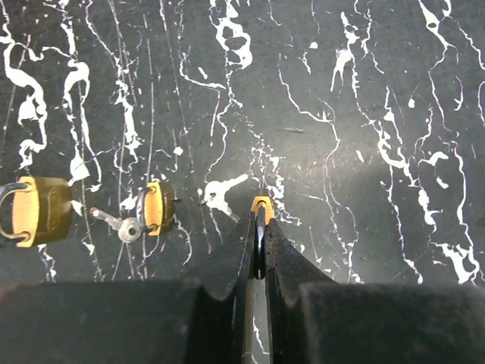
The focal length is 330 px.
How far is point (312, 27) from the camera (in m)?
0.261
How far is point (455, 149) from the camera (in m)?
0.260
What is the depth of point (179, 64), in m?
0.259
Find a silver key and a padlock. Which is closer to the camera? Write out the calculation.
Silver key: pixel (126, 227), depth ~ 25.5 cm
Padlock: pixel (42, 202), depth ~ 22.0 cm
Comparison: 22.0 < 25.5
Closer: padlock
